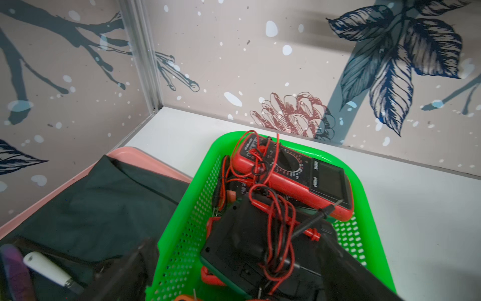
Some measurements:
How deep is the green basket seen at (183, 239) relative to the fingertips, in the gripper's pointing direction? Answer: 3.3 inches
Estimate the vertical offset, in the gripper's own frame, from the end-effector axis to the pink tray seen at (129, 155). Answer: down 4.2 inches
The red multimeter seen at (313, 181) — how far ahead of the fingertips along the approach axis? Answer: 5.6 inches
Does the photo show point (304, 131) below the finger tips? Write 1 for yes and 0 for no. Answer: 0
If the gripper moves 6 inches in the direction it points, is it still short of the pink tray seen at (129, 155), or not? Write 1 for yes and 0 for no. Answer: 1
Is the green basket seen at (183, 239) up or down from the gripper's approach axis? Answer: down
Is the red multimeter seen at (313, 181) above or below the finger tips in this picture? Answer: above
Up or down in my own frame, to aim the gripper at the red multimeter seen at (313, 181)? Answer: down
